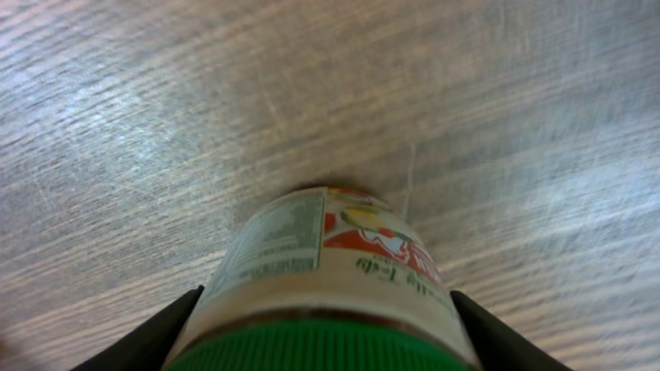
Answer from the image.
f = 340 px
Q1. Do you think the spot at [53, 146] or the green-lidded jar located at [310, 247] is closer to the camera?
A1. The green-lidded jar located at [310, 247].

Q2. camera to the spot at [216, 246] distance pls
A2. 11.8 centimeters.

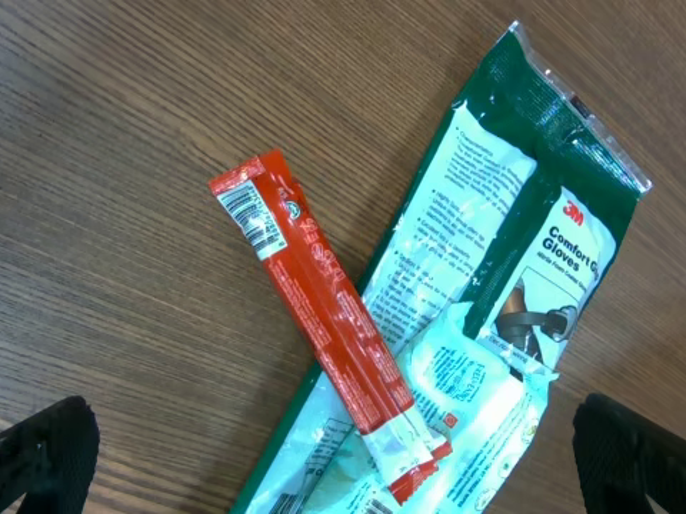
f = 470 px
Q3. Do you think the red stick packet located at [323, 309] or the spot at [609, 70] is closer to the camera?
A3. The red stick packet located at [323, 309].

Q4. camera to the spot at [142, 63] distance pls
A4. 17.6 centimeters.

